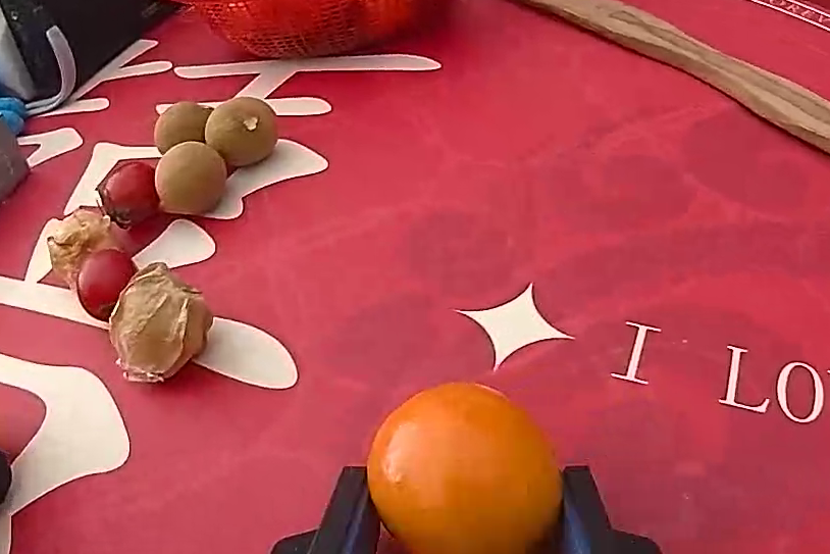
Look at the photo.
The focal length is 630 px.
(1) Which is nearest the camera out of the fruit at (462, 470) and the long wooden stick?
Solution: The fruit
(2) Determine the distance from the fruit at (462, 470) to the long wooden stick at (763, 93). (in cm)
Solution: 19.5cm
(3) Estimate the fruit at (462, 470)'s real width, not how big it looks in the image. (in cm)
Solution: 3.1cm
